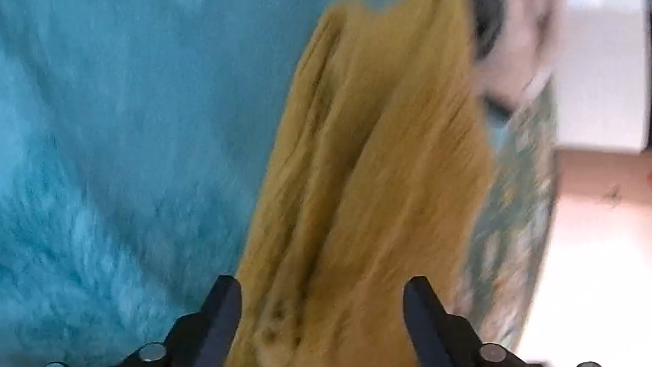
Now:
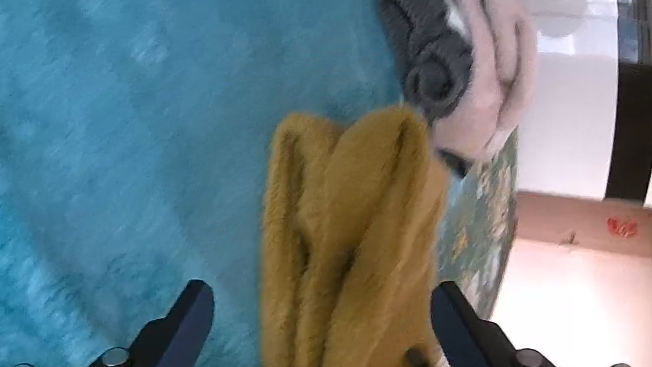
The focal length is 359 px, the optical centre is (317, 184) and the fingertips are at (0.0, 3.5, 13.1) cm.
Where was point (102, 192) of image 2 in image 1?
[150, 128]
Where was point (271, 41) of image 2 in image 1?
out of view
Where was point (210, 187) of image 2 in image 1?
[260, 122]
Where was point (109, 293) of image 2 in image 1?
[161, 234]
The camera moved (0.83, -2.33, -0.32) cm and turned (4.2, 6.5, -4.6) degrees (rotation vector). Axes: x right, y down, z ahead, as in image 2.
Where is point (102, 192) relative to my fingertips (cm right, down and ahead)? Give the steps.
In image 1: (150, 128)
Lens distortion: too large to triangulate
Depth ~ 13.2 cm
Right of the camera ~ -9.1 cm
Down from the camera ~ 0.3 cm
Offset = (right, down, depth) - fingertips = (-9.1, 0.3, 13.2) - (0.0, 3.5, 13.1) = (-9.1, -3.2, 0.1) cm
Is that point where the fingertips would close? no
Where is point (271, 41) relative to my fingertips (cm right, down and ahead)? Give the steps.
In image 1: out of view, so can't triangulate
Depth ~ 20.7 cm
Right of the camera ~ -2.8 cm
Down from the camera ~ -8.8 cm
Offset = (right, down, depth) - fingertips = (-2.8, -8.8, 20.7) - (0.0, 3.5, 13.1) = (-2.8, -12.3, 7.6) cm
Is that point where the fingertips would close? no
